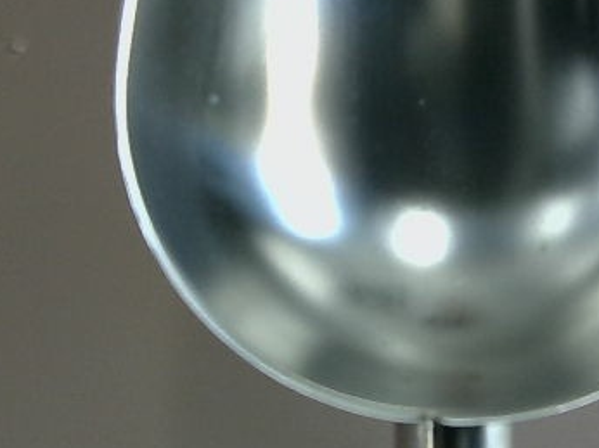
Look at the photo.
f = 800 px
Give me the depth of point (267, 260). (in centimeters)

~11.9 cm

Judging from the image, how far is point (172, 260) from point (267, 260), in centimeters?

~1.4 cm

how far away is point (352, 440) from the camera in this shot
(in centimeters)

~33.4 cm

Give the depth of point (336, 343) relative to the camera. (in centimeters)

~11.6 cm

depth from camera for point (566, 199)
(in centimeters)

~12.2 cm

Would you say point (56, 109) or point (511, 236) is farther from the camera?

Point (56, 109)

So how far away from us is point (172, 260) in this picture, in centimeters?

~11.3 cm

